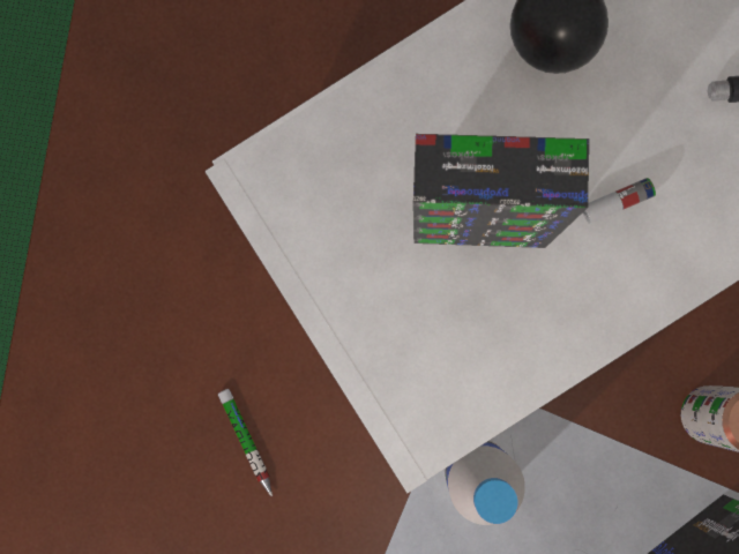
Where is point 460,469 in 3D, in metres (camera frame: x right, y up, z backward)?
(0.071, -0.150, -0.780)

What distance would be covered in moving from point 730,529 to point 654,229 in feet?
0.933

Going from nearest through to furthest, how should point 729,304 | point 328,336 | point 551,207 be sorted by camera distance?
point 551,207
point 328,336
point 729,304

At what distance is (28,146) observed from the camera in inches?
76.84

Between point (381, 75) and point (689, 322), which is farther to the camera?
point (689, 322)

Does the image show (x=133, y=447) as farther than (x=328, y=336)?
Yes

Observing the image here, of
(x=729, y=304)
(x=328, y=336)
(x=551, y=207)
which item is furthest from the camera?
(x=729, y=304)

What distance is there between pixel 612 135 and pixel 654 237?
0.256ft

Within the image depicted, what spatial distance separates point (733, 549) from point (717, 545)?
33 millimetres

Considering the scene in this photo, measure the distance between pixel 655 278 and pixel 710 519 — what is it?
0.290 m

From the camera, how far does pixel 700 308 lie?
931 mm

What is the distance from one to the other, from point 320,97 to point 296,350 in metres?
0.299

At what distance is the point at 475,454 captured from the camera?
0.785 meters

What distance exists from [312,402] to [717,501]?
381mm

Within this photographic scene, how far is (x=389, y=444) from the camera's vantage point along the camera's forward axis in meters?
0.698

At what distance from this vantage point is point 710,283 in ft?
2.293

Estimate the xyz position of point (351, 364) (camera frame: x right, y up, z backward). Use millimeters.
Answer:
(-13, -62, -705)

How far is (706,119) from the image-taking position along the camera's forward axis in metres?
0.710

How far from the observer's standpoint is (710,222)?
0.703m

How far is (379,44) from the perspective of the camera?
96.8 centimetres

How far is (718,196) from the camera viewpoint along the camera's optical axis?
70.4 centimetres

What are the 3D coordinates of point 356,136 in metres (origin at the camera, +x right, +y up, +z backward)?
(-0.010, 0.101, -0.720)
